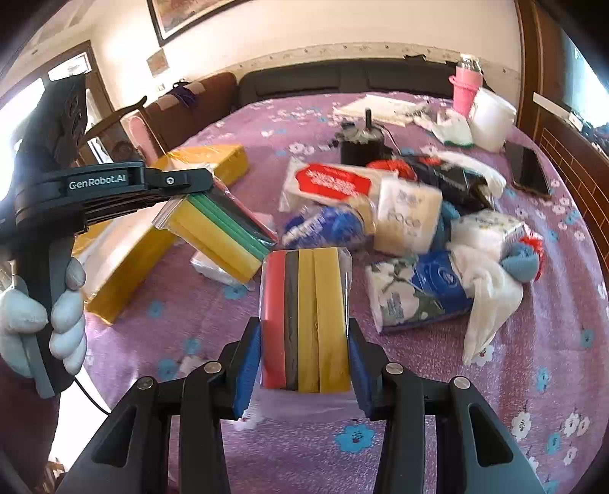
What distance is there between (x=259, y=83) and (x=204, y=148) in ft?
4.917

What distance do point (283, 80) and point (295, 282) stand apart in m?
1.761

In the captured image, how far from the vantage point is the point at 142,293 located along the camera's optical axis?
227 mm

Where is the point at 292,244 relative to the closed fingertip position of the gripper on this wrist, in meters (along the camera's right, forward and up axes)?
(-0.008, 0.072, 0.053)

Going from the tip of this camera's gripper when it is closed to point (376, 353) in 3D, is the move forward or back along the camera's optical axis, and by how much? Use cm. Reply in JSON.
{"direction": "back", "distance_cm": 4.3}

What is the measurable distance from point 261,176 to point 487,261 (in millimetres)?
305

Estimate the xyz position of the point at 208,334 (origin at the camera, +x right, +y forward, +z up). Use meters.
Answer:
(-0.079, 0.183, -0.062)

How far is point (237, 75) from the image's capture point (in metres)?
1.492

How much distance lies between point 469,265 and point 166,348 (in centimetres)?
26.4

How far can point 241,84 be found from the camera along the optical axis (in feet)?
4.558

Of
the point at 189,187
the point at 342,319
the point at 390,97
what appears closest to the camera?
the point at 342,319

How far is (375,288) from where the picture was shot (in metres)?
0.159

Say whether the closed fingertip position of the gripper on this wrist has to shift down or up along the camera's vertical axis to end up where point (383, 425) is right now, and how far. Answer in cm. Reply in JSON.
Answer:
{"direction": "down", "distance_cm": 6.8}

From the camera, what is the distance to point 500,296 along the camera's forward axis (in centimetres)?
11.7

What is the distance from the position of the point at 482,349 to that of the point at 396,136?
0.374 meters

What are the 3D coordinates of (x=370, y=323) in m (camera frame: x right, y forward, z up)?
(0.053, 0.167, -0.045)

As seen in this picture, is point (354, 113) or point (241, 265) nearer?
point (241, 265)

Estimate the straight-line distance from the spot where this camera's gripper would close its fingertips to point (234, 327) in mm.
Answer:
80

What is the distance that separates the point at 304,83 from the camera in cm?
125.9

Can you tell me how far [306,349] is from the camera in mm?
105

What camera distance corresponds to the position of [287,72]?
4.106ft

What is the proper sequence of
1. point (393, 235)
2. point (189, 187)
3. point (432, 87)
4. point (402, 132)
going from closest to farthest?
point (189, 187), point (393, 235), point (402, 132), point (432, 87)

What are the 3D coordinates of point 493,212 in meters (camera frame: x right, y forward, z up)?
(0.196, 0.174, 0.051)

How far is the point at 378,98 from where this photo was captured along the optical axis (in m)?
0.510

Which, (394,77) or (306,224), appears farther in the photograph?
(394,77)

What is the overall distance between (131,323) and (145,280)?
57 mm

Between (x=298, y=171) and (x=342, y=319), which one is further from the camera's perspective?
(x=298, y=171)
